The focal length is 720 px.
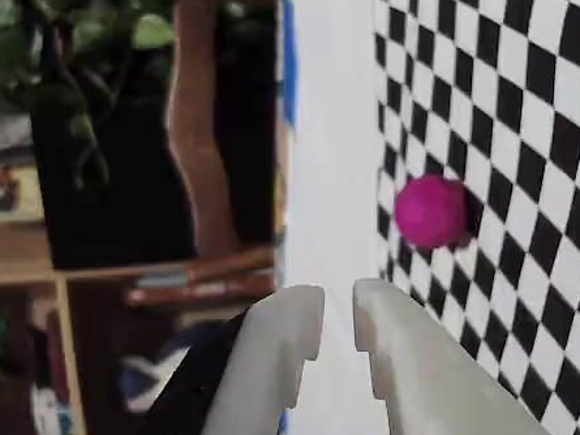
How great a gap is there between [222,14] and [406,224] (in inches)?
29.19

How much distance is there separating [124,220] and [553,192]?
1018 millimetres

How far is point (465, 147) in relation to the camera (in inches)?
12.25

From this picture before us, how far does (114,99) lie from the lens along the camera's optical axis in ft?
3.29

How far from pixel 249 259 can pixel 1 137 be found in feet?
2.10

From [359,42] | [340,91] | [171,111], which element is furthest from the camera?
[171,111]

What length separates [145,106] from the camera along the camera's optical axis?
1041 millimetres

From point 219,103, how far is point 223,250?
0.849 ft

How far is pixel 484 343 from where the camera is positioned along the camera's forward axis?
312 millimetres

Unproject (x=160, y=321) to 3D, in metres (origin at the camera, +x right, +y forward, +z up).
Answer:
(-0.274, 1.494, -0.222)

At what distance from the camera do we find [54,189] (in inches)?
43.92

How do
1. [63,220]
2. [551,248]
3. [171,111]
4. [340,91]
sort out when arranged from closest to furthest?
[551,248]
[340,91]
[171,111]
[63,220]

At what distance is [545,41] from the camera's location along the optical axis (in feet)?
0.77

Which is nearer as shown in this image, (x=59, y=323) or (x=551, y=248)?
(x=551, y=248)

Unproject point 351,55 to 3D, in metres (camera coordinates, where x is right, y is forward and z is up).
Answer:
(0.039, 0.445, 0.102)

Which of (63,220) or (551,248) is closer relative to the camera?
(551,248)

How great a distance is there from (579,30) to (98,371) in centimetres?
142.3

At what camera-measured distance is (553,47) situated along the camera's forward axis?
0.23 m

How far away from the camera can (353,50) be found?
17.30 inches

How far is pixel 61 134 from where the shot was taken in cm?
105.0

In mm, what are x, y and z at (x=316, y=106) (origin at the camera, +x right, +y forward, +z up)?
(20, 537, 84)

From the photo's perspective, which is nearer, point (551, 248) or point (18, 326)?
point (551, 248)

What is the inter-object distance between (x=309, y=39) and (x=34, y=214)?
0.89 metres
